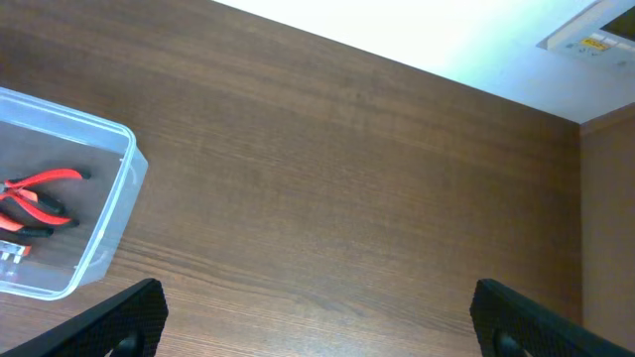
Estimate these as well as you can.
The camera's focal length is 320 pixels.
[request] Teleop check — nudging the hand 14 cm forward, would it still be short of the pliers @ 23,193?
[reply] Yes.
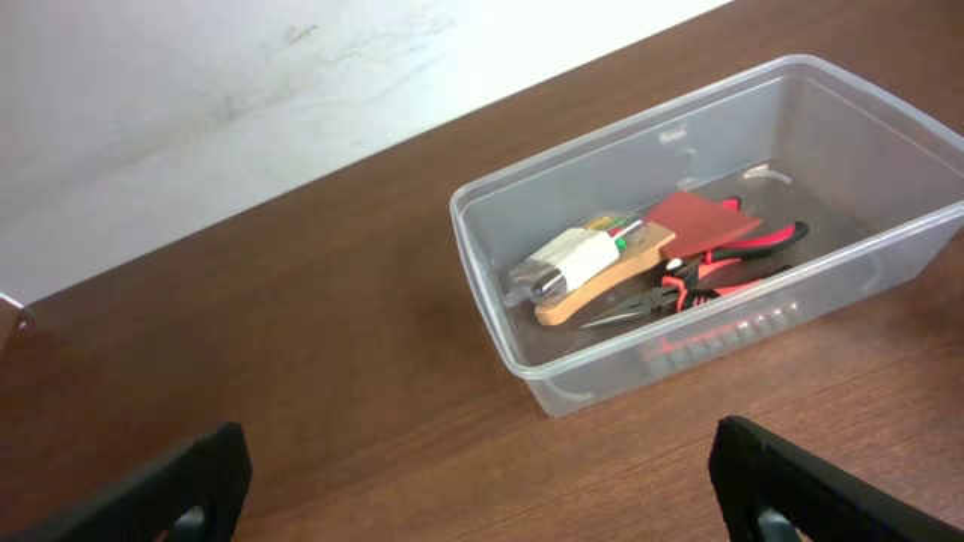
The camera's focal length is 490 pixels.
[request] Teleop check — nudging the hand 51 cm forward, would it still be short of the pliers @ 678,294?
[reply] No.
